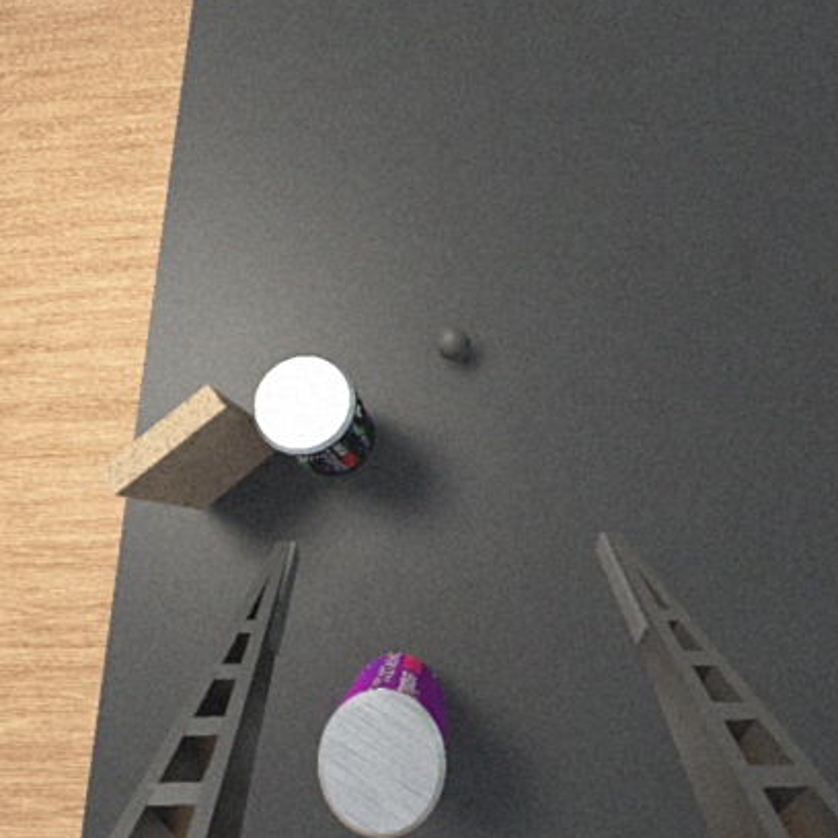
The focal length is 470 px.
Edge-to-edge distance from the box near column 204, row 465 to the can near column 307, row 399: 0.013m
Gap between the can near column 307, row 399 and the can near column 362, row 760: 0.152m
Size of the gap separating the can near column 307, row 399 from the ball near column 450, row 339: 0.085m
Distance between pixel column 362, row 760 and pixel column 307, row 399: 0.223m
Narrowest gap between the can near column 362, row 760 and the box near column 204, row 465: 0.194m
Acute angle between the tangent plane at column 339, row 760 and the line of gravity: 90 deg
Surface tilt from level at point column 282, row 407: 0 deg
